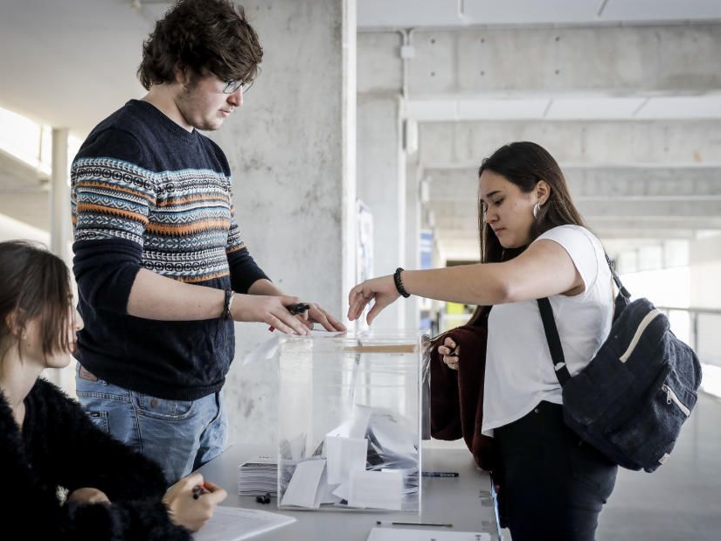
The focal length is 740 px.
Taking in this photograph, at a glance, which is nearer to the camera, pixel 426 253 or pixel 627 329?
pixel 627 329

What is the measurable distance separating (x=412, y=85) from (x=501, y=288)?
17.7ft

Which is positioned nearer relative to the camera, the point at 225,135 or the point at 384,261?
the point at 225,135

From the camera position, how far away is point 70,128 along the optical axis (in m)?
9.68

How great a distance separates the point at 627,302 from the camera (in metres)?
1.69

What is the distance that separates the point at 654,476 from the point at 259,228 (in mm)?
3201

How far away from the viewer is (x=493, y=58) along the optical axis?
6389mm

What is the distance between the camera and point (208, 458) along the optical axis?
183 cm

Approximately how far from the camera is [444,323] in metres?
13.9

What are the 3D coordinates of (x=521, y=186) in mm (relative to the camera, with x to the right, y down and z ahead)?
(397, -207, 1836)

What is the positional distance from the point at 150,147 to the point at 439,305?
14690mm

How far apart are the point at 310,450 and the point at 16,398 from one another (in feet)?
1.90

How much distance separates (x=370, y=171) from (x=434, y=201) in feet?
29.4

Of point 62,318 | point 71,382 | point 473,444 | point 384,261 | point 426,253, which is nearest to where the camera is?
point 62,318

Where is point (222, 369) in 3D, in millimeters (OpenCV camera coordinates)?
(-323, 231, 1744)

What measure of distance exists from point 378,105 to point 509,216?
5.26 metres

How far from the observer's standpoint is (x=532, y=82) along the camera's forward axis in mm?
6323

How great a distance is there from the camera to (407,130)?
25.5 ft

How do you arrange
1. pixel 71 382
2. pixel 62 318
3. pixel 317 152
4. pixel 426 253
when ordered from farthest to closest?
1. pixel 426 253
2. pixel 71 382
3. pixel 317 152
4. pixel 62 318

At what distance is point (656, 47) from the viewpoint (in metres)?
6.08

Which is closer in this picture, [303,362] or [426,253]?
[303,362]

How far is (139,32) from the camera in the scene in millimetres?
5951

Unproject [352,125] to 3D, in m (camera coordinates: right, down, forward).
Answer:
(-0.04, -0.71, 3.66)
